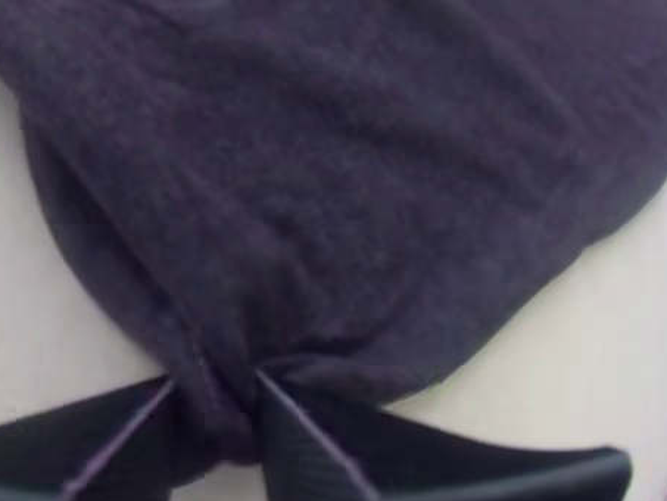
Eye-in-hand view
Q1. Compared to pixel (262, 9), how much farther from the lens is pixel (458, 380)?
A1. 3.2 centimetres

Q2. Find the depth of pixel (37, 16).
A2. 9.0 centimetres

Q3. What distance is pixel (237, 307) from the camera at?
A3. 11.0 centimetres

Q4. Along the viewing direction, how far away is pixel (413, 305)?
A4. 14.0 centimetres

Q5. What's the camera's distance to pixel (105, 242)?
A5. 9.9 centimetres

